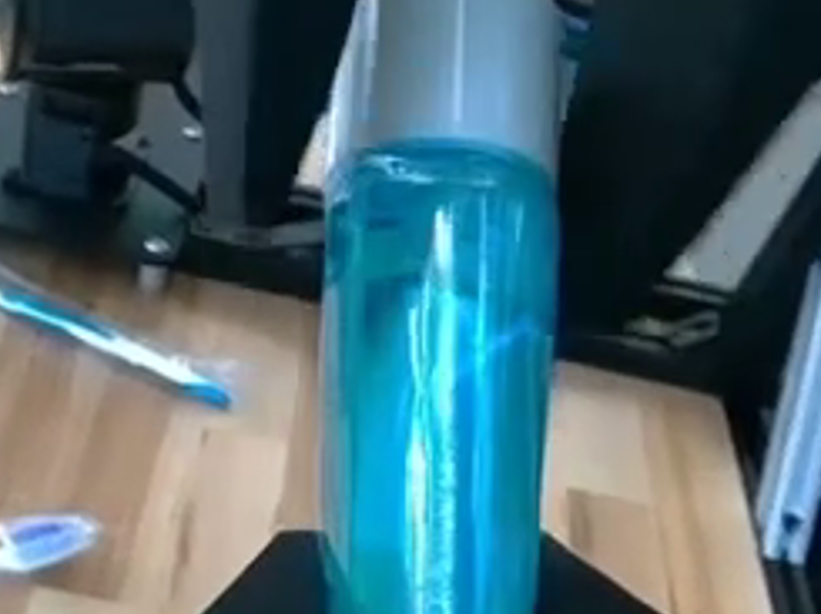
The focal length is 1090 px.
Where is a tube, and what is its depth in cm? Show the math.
Pixel: (433, 474)
Edges: (324, 477), (542, 483)
Apparent size = √((542 − 324)² + (483 − 477)²) = 218 px
Actual size ≈ 1.8 cm
Distance = focal length × actual size ÷ apparent size = 1090 × 1.8 ÷ 218 = 9.0 cm
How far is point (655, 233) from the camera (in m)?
0.099
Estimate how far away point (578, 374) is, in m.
0.578
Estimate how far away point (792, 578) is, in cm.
50.6
